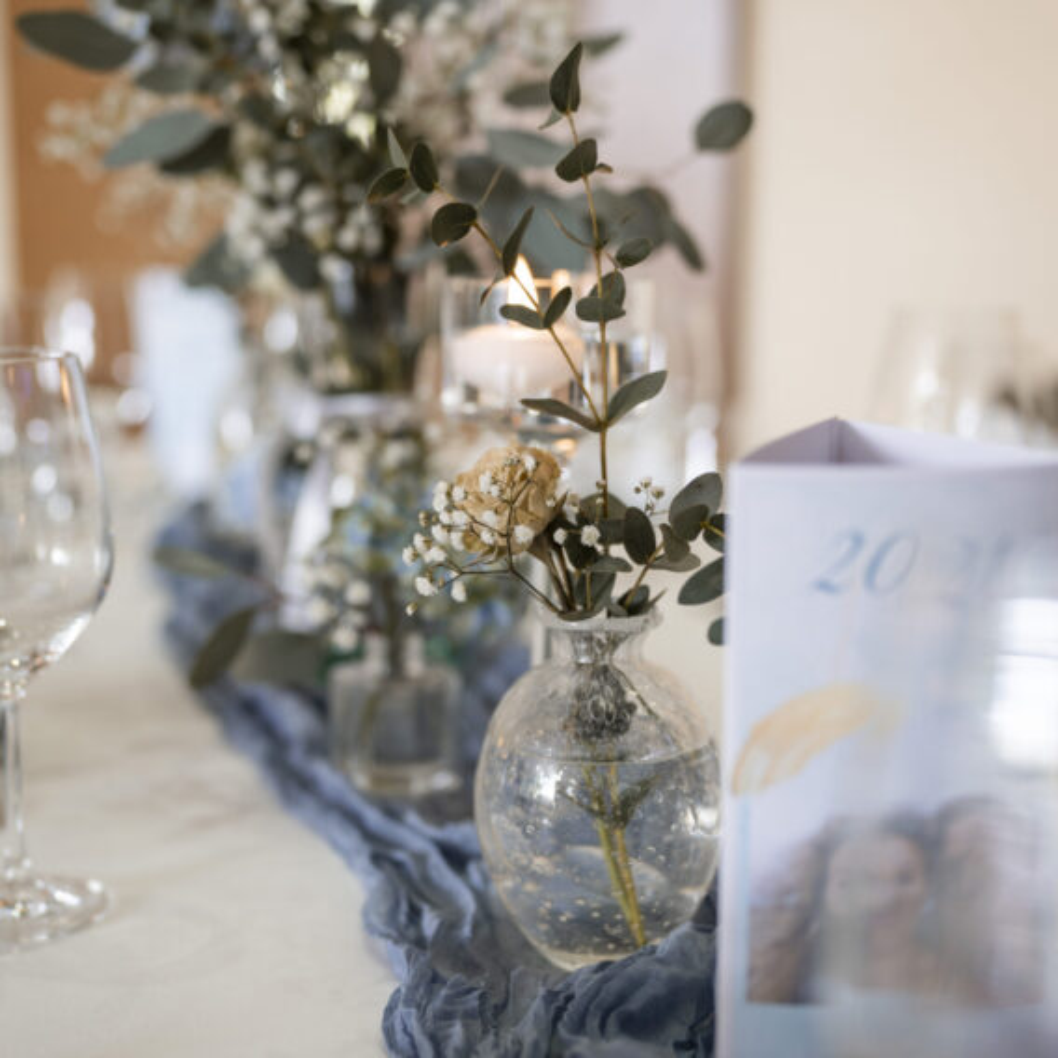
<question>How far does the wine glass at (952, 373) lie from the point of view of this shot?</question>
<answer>Somewhere near 1.17 m.</answer>
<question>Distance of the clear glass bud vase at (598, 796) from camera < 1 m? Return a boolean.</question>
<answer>True</answer>
